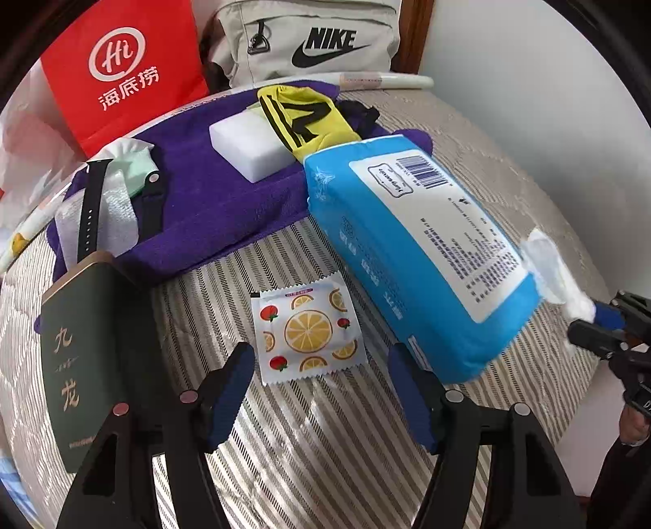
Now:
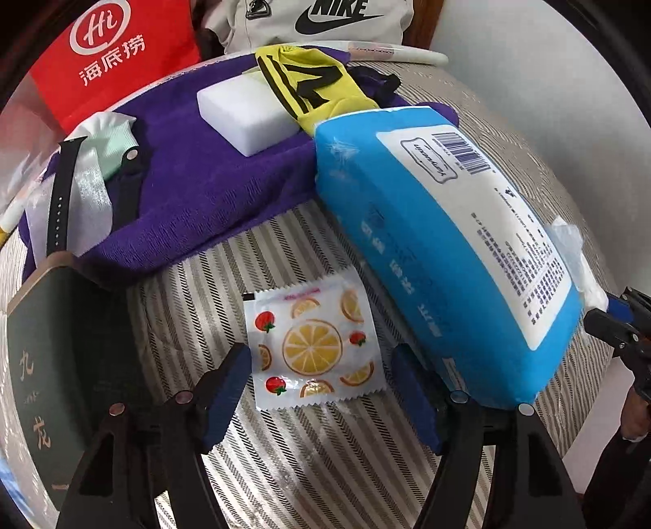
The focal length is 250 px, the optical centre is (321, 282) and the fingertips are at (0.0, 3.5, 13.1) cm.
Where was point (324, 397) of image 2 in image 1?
[319, 369]
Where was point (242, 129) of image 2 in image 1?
[248, 159]
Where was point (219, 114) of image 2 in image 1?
[228, 146]
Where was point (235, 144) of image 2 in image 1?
[243, 172]
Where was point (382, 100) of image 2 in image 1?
[365, 130]
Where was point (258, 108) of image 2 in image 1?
[261, 141]
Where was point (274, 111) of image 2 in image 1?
[274, 144]
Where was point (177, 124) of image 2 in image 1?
[191, 153]
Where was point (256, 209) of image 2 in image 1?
[261, 226]
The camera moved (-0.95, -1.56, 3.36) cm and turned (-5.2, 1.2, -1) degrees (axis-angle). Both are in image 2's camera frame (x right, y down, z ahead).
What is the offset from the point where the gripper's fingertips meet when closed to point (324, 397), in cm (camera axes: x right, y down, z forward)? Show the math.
Same point in image 1: (319, 369)
Lens distortion: small
Corrected for the turn = (319, 369) rotated by (5.2, -1.2, 1) degrees = (313, 344)
Shift in y = 344 - 397 = -53 px
Pixels from centre = 344 - 282 = 62 px
Depth = (focal length * move down - pixels from centre * move ahead) / shift = (250 * (-1.56) - 62 * 3.36) / (-53) = (-390 - 208.32) / (-53) = -598.32 / (-53) = 11.3 cm
Right of the camera ≈ 0.1 cm
Down from the camera ≈ 5.6 cm
From the fingertips = (right, down, depth) - fingertips = (0.1, 5.6, 11.3) - (0.0, 3.5, 13.1) = (0.1, 2.1, -1.8) cm
Between the fingers? maybe
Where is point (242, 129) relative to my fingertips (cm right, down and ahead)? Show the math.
Same point in image 1: (248, 159)
Lens distortion: too large to triangulate
Estimated depth ≈ 13.7 cm
Right of the camera ≈ -5.2 cm
Down from the camera ≈ -10.1 cm
From the fingertips = (right, down, depth) - fingertips = (-5.2, -10.1, 13.7) - (0.0, 3.5, 13.1) = (-5.2, -13.6, 0.6) cm
Between the fingers? no
